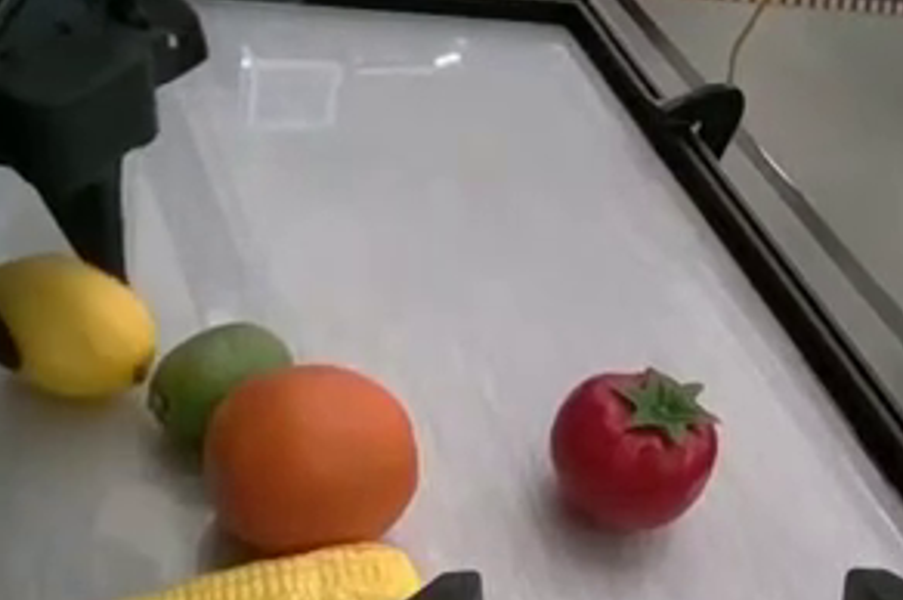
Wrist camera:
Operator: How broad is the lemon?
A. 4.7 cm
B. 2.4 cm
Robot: A. 4.7 cm
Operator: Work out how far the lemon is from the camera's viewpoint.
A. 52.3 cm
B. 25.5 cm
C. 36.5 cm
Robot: C. 36.5 cm
